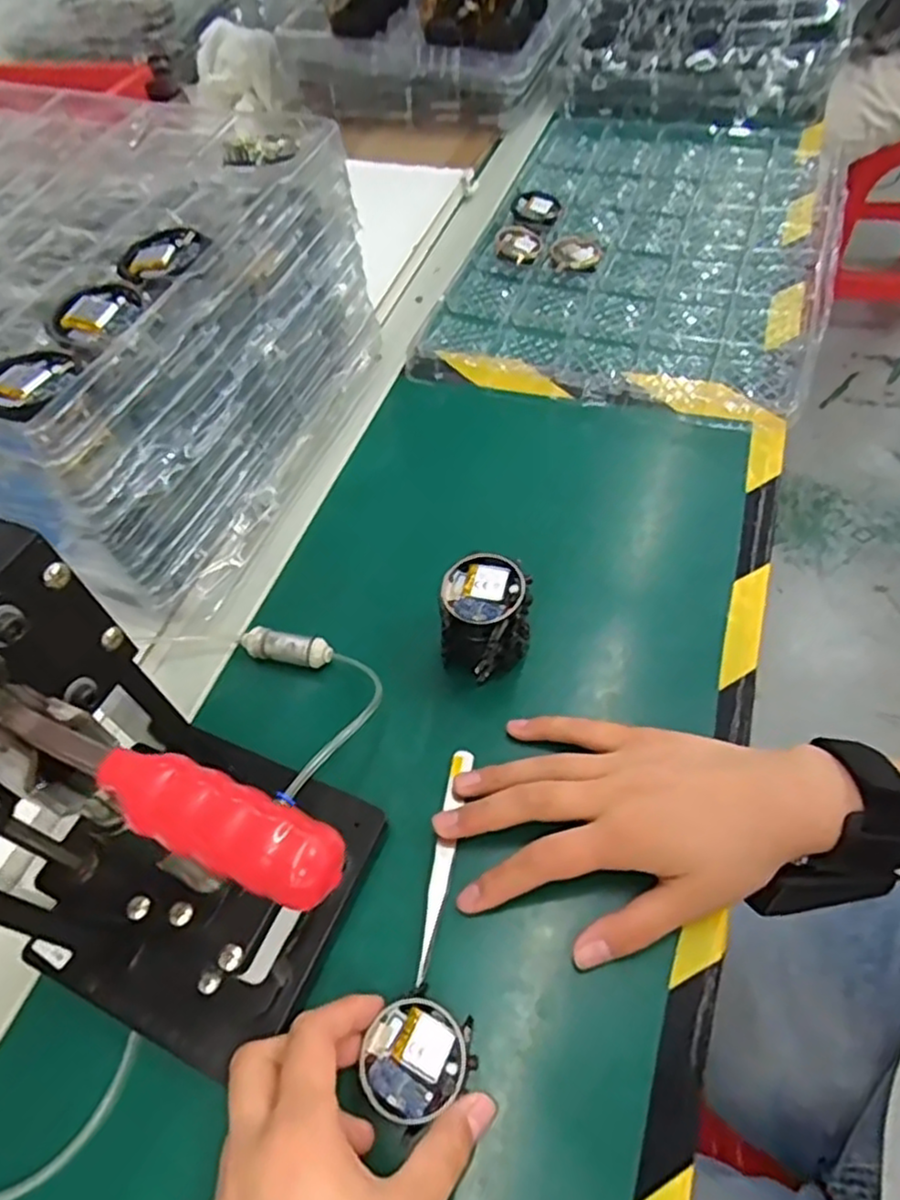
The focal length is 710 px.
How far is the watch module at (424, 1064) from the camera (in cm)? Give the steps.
Opposite edges: (444, 1007), (382, 1118)
Real span parallel to the image plane: about 5.5 cm
Span in the image = sqrt((444 - 382)^2 + (1118 - 1007)^2) = 127 px
Distance from the camera = focal length * real span / span in the image = 710 * 5.5 / 127 = 30.7 cm
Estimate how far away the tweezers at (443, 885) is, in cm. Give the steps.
Opposite edges: (464, 750), (416, 991)
Real span parallel to the image plane: about 12.3 cm
Span in the image = sqrt((464 - 416)^2 + (991 - 750)^2) = 246 px
Distance from the camera = focal length * real span / span in the image = 710 * 12.3 / 246 = 35.5 cm
